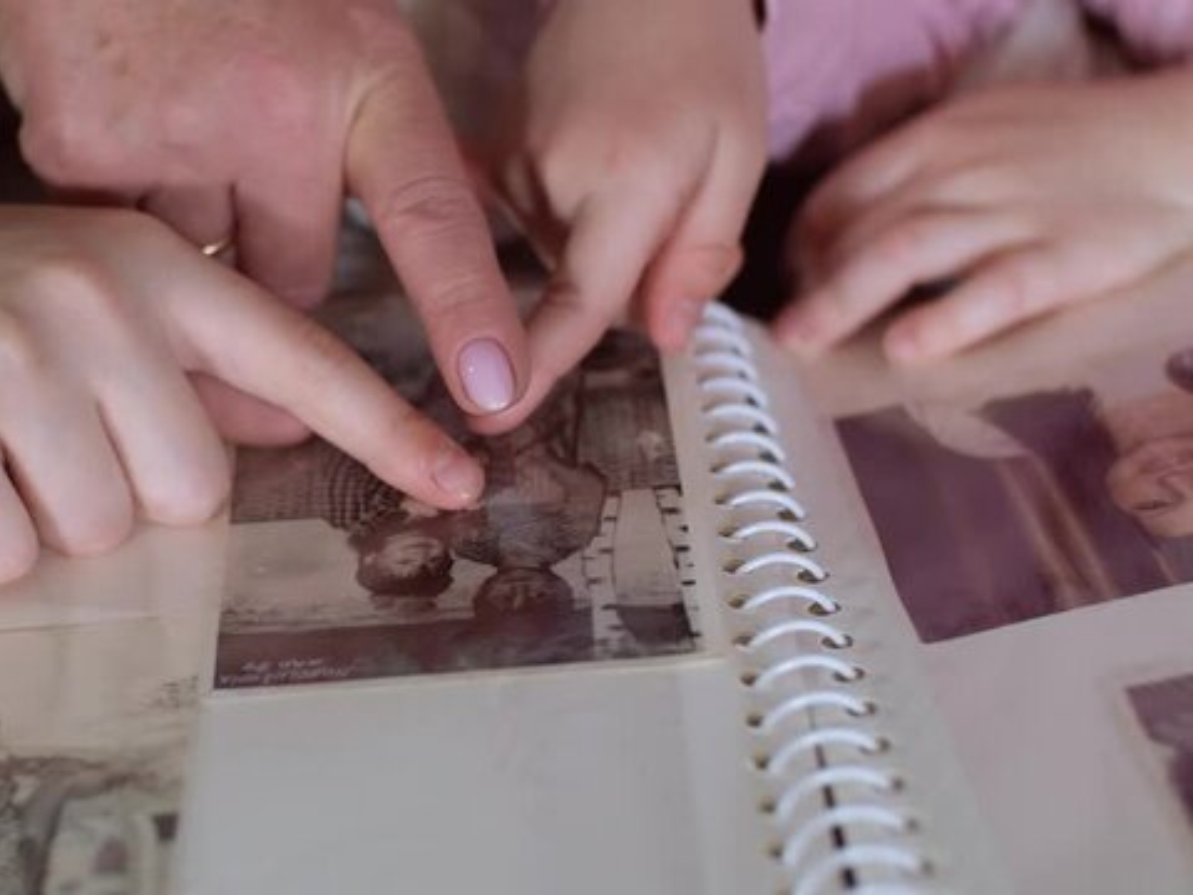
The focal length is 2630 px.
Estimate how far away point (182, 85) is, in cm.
50.9
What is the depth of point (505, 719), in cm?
44.7
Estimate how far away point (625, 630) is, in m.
0.46
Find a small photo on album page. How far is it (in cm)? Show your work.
Location: (468, 565)
Edge pixels: (229, 590), (677, 491)
Size in the image = √((677 - 229)² + (590 - 491)²) = 459 px
Actual size ≈ 8.5 cm
Depth = focal length · actual size / size in the image = 2630 · 8.5 / 459 = 48.7 cm
